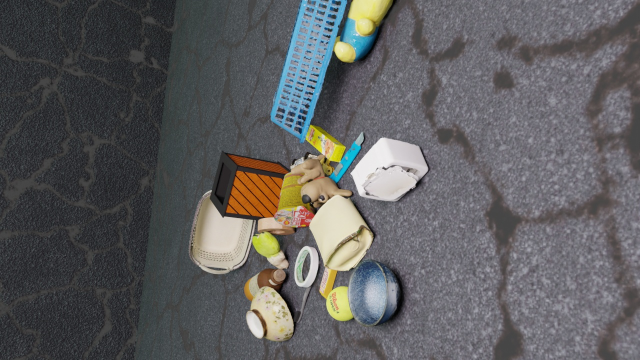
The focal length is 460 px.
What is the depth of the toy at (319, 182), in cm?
100.6
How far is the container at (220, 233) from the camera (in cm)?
140.9
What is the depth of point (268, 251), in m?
1.150
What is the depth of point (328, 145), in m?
1.071
